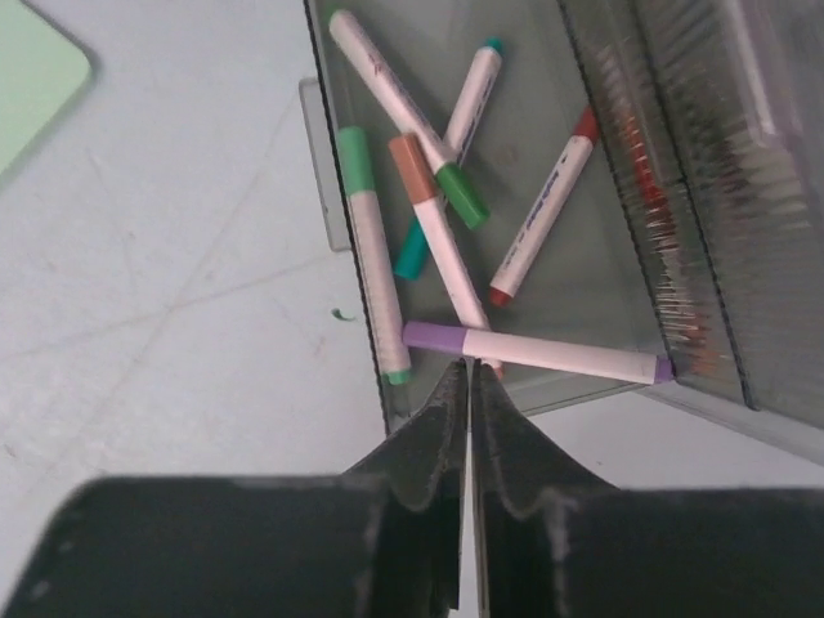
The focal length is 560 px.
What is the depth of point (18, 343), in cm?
25.0
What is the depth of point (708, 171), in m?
0.17
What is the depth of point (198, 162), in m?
0.26
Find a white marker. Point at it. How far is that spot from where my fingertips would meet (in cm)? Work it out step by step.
Where the fingertips would meet: at (468, 372), depth: about 14.9 cm
White marker: at (411, 164), depth: about 24.6 cm
Ahead = object depth - fingertip depth = 24.6 - 14.9 = 9.7 cm
Right of the fingertips: about -2.6 cm
Down from the fingertips: about -8.1 cm
Straight-line distance = sqrt(ahead^2 + right^2 + down^2) = sqrt(9.7^2 + (-2.6)^2 + (-8.1)^2) = 12.9 cm
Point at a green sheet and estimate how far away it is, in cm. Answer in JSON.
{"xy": [5, 70], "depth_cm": 24.5}
